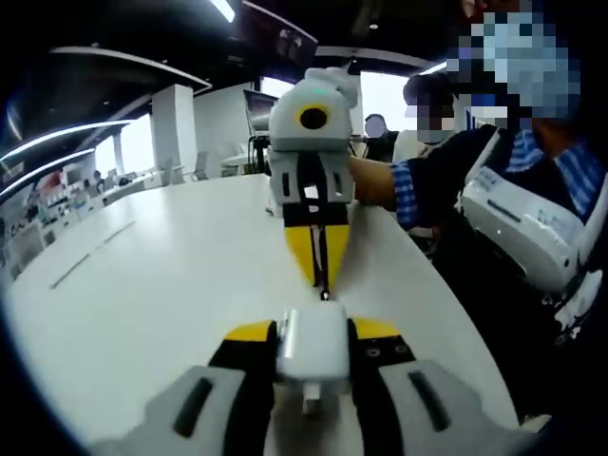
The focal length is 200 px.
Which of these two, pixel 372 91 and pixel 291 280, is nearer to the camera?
pixel 291 280

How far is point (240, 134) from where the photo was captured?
4491mm

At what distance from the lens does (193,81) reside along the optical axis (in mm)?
3227

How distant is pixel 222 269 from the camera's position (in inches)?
7.78

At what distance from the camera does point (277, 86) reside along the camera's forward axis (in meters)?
3.778

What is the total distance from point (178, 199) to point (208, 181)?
262 mm

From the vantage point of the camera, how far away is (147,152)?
157.07 inches

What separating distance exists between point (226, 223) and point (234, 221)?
13 mm

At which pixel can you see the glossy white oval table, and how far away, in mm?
(142, 286), 161 mm

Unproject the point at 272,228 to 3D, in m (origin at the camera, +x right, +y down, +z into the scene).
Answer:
(-0.052, 0.002, 0.287)

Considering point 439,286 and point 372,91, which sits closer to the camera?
point 439,286

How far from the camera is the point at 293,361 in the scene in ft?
0.240

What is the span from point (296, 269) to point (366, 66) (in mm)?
5284

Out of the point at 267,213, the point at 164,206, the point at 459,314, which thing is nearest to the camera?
the point at 459,314

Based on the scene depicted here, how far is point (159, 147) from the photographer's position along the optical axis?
3372 millimetres

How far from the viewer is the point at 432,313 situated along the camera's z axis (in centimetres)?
12.5

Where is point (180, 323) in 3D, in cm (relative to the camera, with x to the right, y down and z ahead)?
(-10.4, 7.9, 12.6)

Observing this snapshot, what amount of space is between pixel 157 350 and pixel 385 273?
0.692ft

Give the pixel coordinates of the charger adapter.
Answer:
(313, 344)
